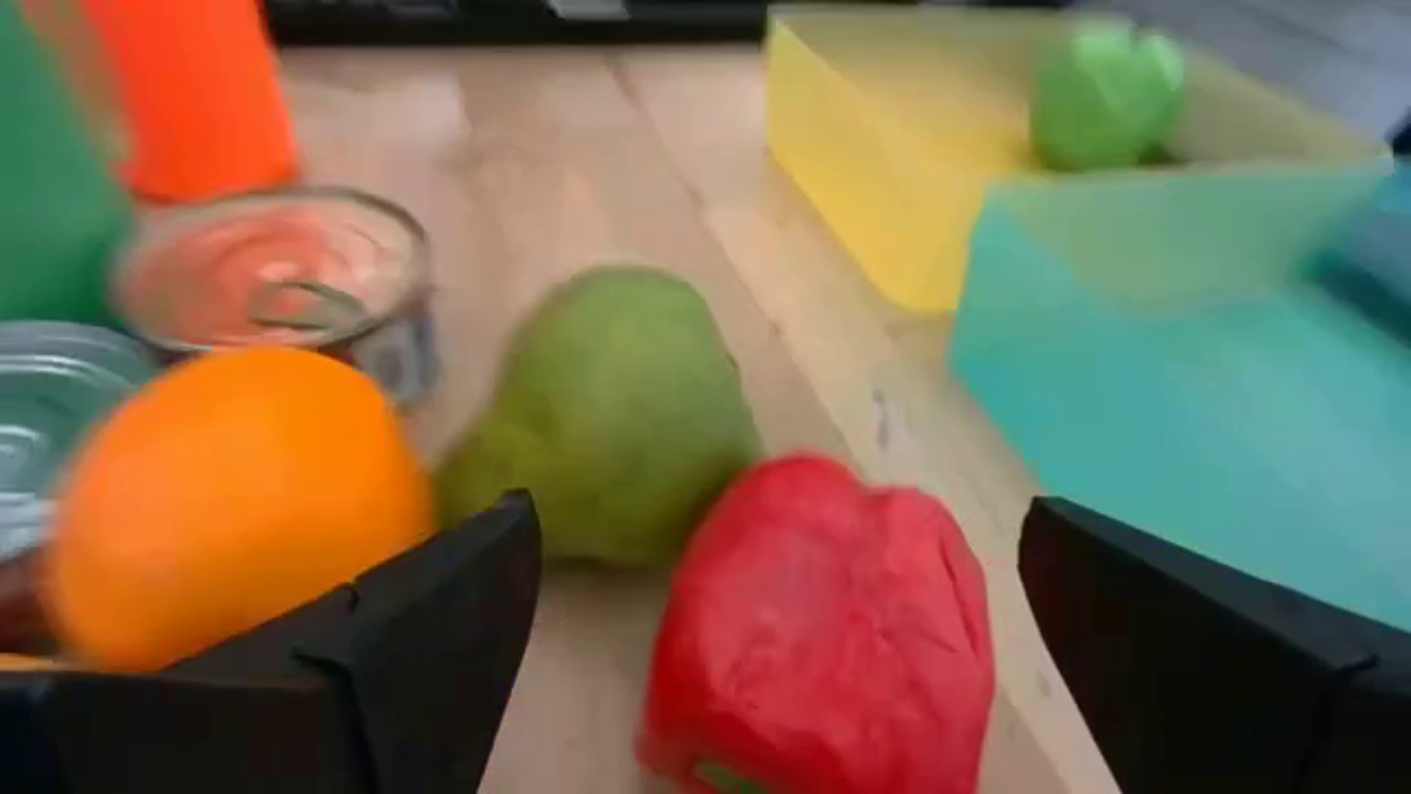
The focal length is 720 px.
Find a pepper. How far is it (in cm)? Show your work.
Pixel: (821, 614)
Endpoints: (662, 624), (988, 624)
Apparent size = 988 - 662 = 326 px
Real size: about 6.5 cm
Depth = focal length * real size / apparent size = 720 * 6.5 / 326 = 14.4 cm
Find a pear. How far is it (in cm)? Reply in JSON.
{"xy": [618, 409], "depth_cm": 16.7}
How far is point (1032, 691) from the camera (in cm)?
19.3
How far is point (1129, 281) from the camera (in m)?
0.311
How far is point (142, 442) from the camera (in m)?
0.135
